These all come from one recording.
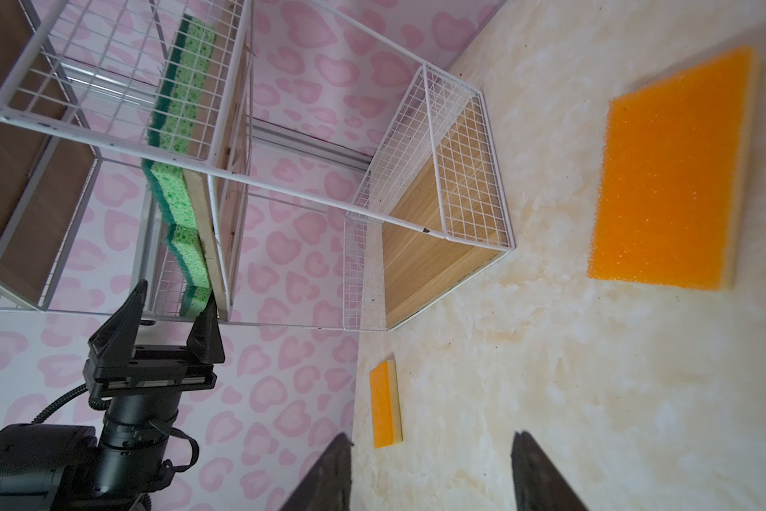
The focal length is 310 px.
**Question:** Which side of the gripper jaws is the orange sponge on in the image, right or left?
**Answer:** Right

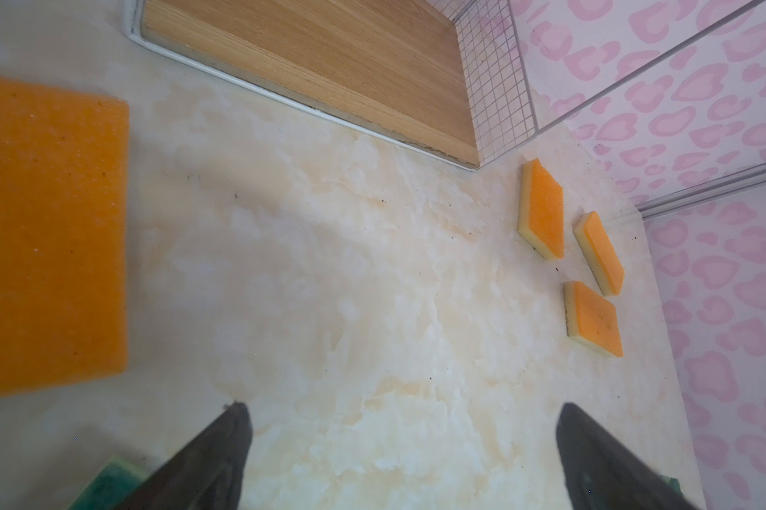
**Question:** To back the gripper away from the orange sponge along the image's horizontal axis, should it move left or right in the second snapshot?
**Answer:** Right

